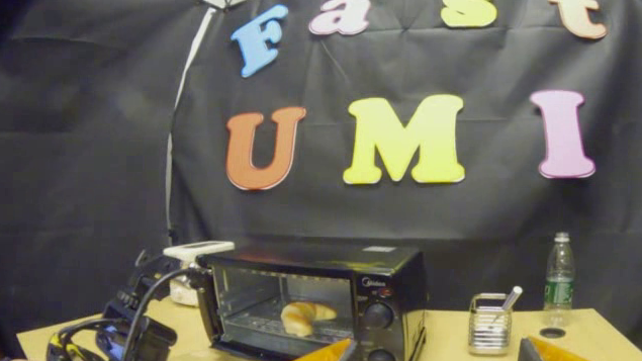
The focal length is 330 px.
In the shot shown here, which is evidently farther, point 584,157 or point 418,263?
point 584,157

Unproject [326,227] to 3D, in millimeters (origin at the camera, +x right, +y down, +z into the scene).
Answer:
(13, 157, 972)

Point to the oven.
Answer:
[317,308]

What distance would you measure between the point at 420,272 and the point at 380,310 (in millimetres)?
195

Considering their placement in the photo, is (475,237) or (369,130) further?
(369,130)

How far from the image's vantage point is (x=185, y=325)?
1.885 feet

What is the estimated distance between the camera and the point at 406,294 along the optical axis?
0.389 metres

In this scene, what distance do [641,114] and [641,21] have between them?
19.11 inches

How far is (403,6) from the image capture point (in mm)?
1008

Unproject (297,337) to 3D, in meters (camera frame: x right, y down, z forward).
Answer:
(-0.056, 0.278, 0.469)

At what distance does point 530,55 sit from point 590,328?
890 mm

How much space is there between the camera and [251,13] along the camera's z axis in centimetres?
129.2

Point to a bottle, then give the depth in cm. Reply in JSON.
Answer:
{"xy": [559, 268], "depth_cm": 47.2}

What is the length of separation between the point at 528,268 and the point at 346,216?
545 millimetres

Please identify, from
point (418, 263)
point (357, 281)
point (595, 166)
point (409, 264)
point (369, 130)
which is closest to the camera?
point (357, 281)

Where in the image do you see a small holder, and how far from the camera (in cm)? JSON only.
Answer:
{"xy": [489, 324], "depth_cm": 43.7}

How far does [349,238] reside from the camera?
935 mm

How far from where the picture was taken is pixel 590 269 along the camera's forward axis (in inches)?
23.12

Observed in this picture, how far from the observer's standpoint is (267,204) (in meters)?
1.070

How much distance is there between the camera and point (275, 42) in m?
1.193
